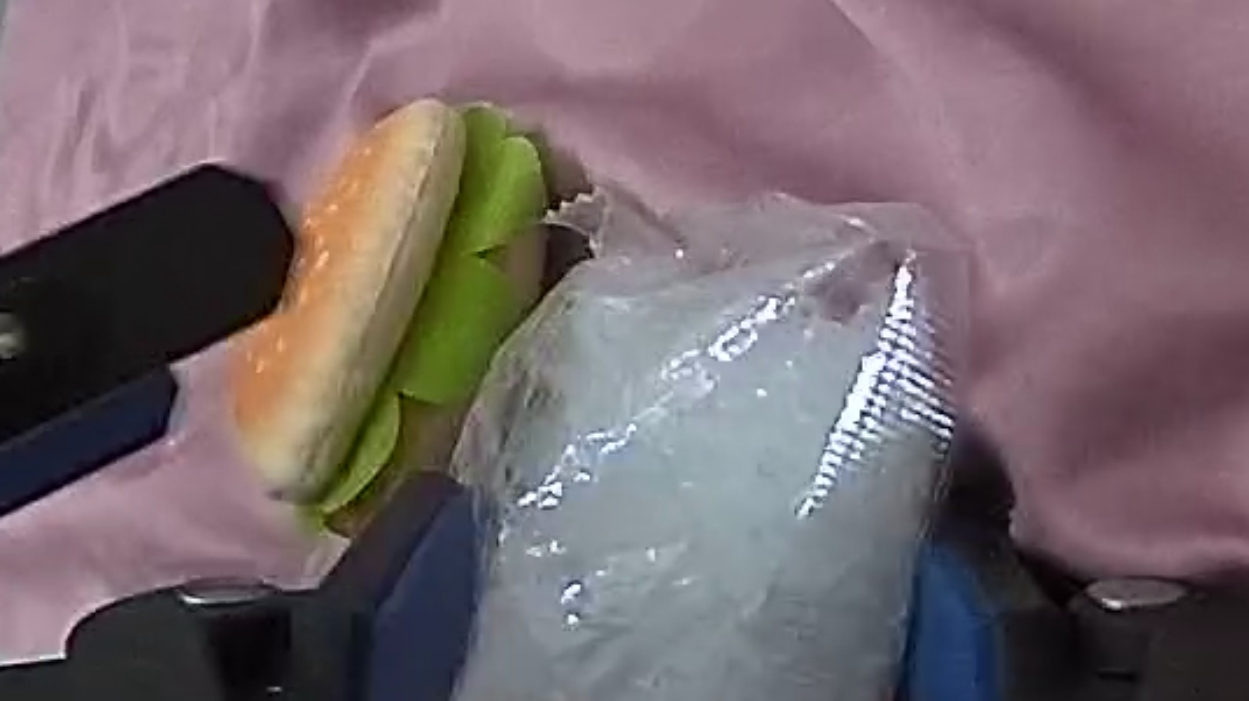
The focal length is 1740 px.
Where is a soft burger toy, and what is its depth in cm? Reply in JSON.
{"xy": [422, 238], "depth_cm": 21.9}
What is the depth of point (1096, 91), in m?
0.145
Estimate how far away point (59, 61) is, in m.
0.551
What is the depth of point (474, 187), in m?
0.229
